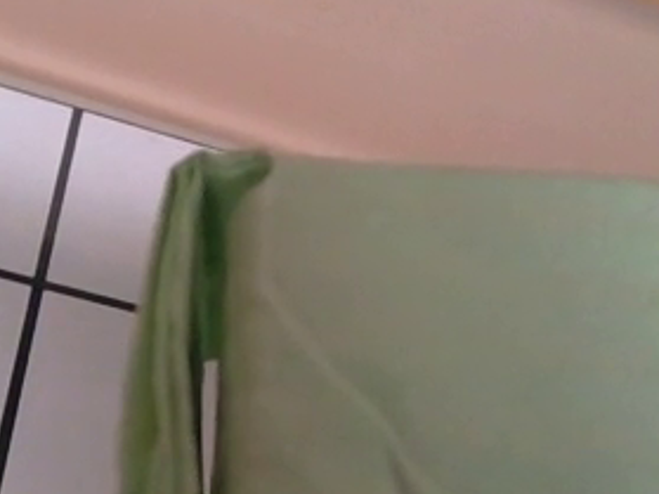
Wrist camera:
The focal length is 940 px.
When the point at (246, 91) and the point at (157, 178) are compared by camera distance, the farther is the point at (246, 91).
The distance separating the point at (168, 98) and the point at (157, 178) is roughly 0.062m.
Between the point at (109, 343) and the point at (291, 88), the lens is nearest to the point at (109, 343).
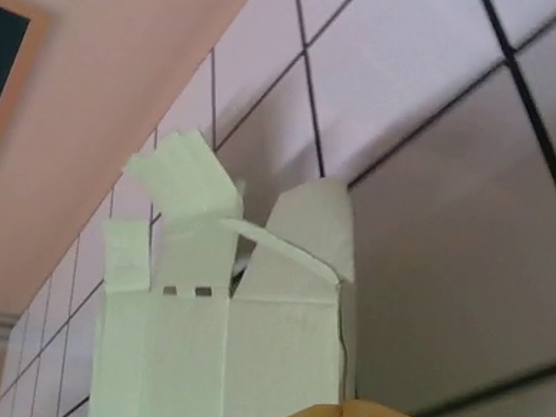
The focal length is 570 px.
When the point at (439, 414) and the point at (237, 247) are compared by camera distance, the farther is the point at (237, 247).
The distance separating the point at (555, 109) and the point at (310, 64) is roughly 0.154m.
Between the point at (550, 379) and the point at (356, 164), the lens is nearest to the point at (550, 379).
